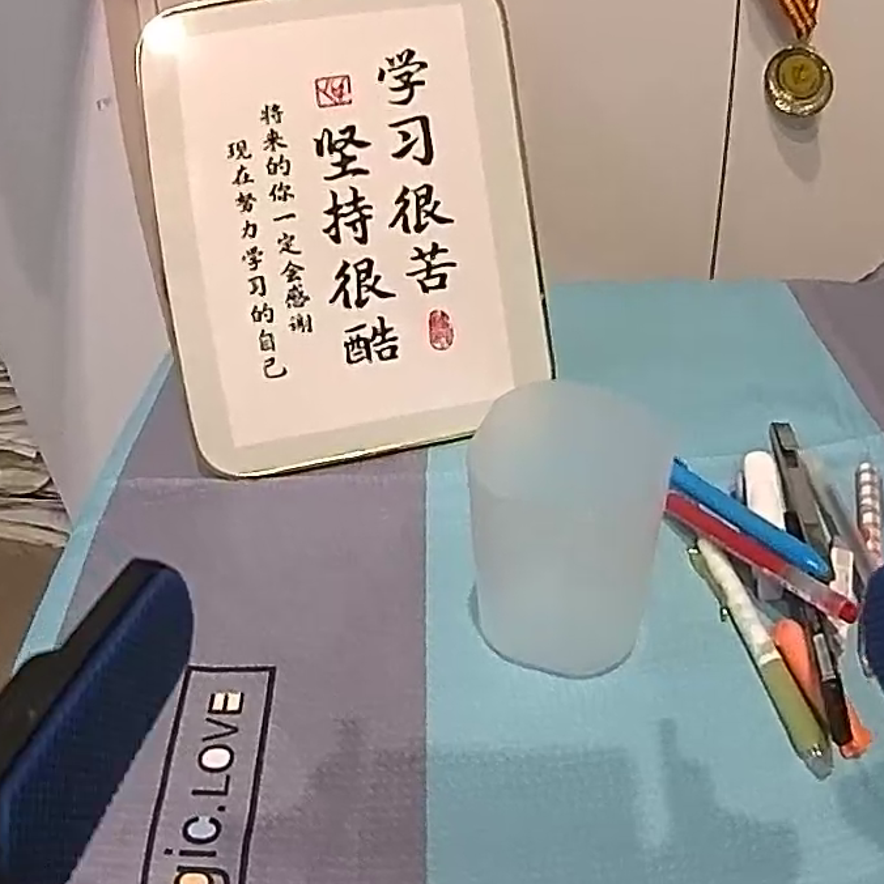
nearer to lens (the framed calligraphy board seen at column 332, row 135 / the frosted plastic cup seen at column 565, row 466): frosted plastic cup
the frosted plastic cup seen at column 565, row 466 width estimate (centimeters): 6.6
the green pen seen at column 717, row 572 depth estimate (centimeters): 33.4
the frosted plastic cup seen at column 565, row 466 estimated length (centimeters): 11.3
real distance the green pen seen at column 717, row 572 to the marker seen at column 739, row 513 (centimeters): 2.8
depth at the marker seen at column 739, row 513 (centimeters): 33.7
